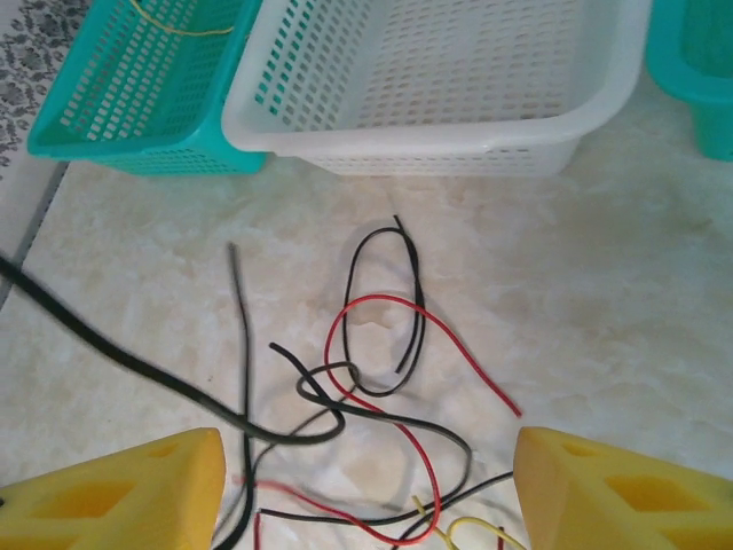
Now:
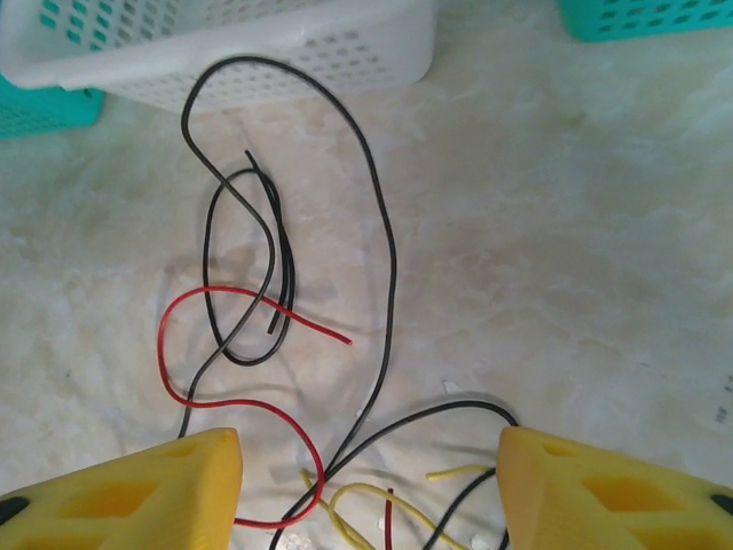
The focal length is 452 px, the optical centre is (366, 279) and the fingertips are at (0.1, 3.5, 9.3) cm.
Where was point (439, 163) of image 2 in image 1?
[567, 246]
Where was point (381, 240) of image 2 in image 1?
[509, 305]
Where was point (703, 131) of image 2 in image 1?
out of view
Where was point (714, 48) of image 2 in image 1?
out of view
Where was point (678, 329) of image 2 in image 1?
out of view
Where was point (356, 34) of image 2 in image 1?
[527, 150]
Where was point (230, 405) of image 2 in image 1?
[355, 427]
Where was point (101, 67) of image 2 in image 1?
[311, 144]
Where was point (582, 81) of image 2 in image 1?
[709, 192]
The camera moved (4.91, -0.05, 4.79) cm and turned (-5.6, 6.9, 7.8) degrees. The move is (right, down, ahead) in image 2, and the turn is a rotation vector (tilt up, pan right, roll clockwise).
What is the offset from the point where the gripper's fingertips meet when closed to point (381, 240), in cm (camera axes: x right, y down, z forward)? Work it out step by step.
In image 1: (509, 305)
Lens distortion: small
With the camera's turn undone = (509, 305) rotated by (5.6, -6.9, -7.8) degrees = (450, 245)
Disparity in x = 450 - 381 = 69 px
Pixels from centre = 450 - 366 = 84 px
Depth = (focal length · move right - pixels from centre · move ahead) / disparity = (452 · 4.91 - 84 · 4.79) / 69 = (2219.32 - 402.36) / 69 = 1816.96 / 69 = 26.3 cm
Right of the camera = (x - centre x) · depth / focal length = (381 - 366) · 26.3 / 452 = 0.9 cm
Down from the camera = (y - centre y) · depth / focal length = (240 - 279) · 26.3 / 452 = -2.3 cm
Offset = (right, down, depth) - fingertips = (0.9, -2.3, 26.3) - (0.1, 3.5, 9.3) = (0.8, -5.8, 17.0) cm
Is that point where the fingertips would close? no
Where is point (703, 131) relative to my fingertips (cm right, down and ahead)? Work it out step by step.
In image 1: out of view, so can't triangulate
Depth by eye ≈ 21.3 cm
Right of the camera ≈ 16.1 cm
Down from the camera ≈ -7.1 cm
Offset = (right, down, depth) - fingertips = (16.1, -7.1, 21.3) - (0.1, 3.5, 9.3) = (16.0, -10.6, 12.0) cm
Is that point where the fingertips would close? no
